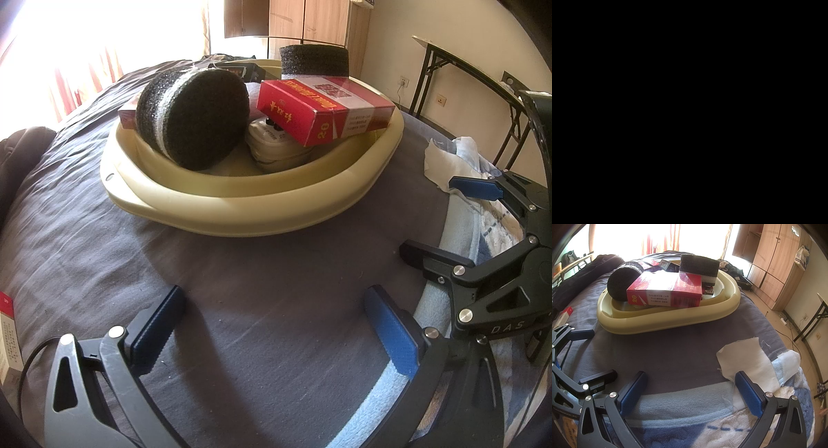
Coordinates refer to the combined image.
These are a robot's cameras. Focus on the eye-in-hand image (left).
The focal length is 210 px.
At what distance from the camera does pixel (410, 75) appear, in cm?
113.1cm
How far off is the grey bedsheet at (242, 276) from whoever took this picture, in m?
0.114m
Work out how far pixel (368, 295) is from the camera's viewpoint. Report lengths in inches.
3.9in
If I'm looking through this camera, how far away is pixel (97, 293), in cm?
9.7cm
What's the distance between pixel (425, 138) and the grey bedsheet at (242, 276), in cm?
24.7cm
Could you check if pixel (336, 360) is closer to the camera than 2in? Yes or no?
no
